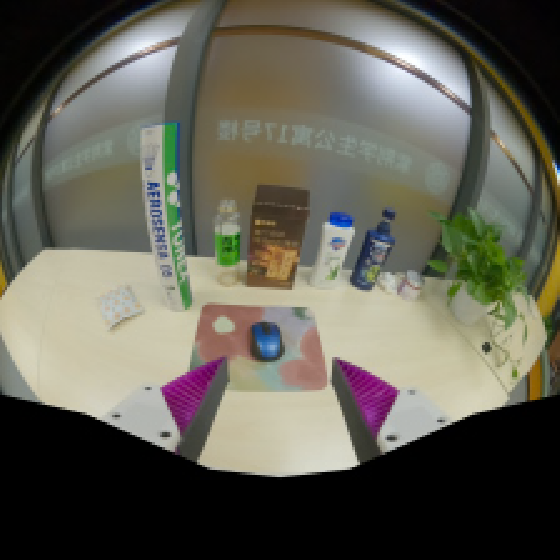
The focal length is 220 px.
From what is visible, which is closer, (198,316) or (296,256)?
(198,316)

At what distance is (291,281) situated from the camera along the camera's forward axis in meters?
0.548

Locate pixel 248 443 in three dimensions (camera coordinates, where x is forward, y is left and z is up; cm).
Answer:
(26.5, 4.9, -25.5)

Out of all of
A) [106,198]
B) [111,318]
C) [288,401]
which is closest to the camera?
[288,401]

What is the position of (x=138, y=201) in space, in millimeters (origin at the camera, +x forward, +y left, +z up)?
(607, 493, 272)

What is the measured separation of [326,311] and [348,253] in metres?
0.318

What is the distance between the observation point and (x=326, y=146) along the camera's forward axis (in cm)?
52.7

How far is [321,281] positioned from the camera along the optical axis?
565 millimetres

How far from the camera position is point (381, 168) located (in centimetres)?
55.9

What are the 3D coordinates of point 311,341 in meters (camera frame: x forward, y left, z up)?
(0.441, -0.064, -0.129)

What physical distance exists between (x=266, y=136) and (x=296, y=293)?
0.441m

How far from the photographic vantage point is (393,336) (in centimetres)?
47.3

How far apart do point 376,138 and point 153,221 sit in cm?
61.6

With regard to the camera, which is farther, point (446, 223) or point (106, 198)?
point (106, 198)

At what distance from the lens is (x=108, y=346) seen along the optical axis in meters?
0.343

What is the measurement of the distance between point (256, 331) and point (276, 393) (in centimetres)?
12.6

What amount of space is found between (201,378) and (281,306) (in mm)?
400

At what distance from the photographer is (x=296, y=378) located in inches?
14.53

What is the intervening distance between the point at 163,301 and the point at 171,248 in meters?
0.181

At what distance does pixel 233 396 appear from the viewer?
329mm

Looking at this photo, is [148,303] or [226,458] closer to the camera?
[226,458]

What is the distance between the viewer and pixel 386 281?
602mm

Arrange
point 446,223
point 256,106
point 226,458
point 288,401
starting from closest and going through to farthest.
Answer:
1. point 226,458
2. point 288,401
3. point 256,106
4. point 446,223
